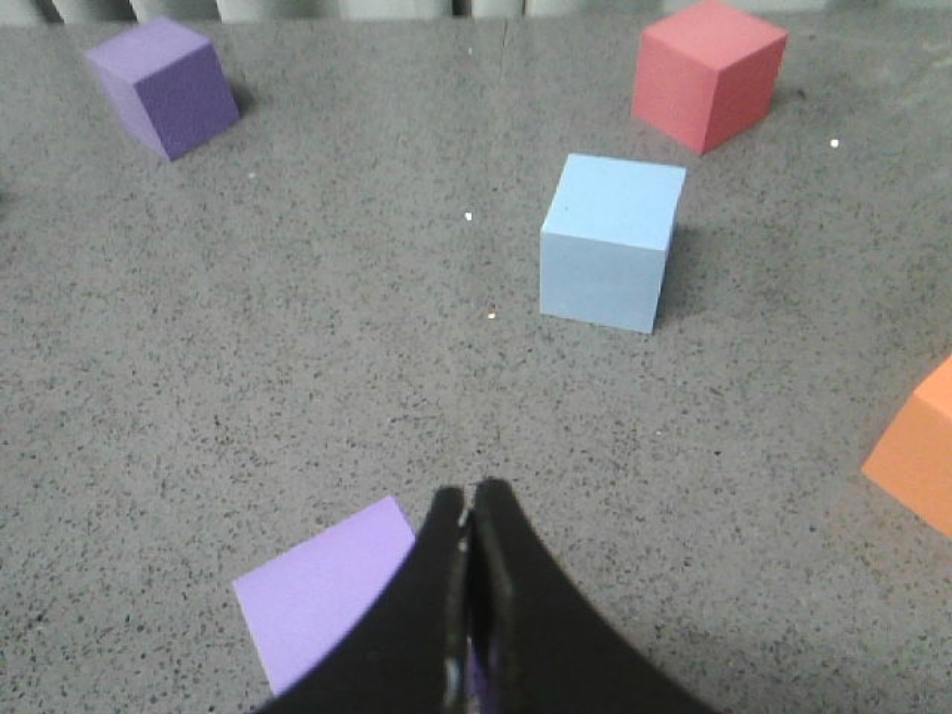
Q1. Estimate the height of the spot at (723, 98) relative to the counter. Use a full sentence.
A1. Relative to the counter, the height of the spot at (723, 98) is 0.036 m.

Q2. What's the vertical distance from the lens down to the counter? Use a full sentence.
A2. The camera is 0.302 m above the counter.

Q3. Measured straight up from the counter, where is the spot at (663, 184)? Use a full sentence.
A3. Relative to the counter, the height of the spot at (663, 184) is 0.059 m.

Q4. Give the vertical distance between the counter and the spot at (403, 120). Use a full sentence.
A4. Measured up from the counter, the spot at (403, 120) is at 0.000 m.

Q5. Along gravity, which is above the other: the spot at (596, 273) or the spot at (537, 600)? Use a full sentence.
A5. Of the spot at (596, 273) and the spot at (537, 600), the spot at (537, 600) is higher.

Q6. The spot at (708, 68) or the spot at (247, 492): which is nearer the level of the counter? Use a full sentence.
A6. Of the spot at (708, 68) and the spot at (247, 492), the spot at (247, 492) is lower.

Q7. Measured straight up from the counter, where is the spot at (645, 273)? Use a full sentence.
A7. Measured up from the counter, the spot at (645, 273) is at 0.044 m.

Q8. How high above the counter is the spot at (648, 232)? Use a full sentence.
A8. The spot at (648, 232) is 0.059 m above the counter.

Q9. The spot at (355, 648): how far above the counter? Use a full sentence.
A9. Relative to the counter, the height of the spot at (355, 648) is 0.228 m.

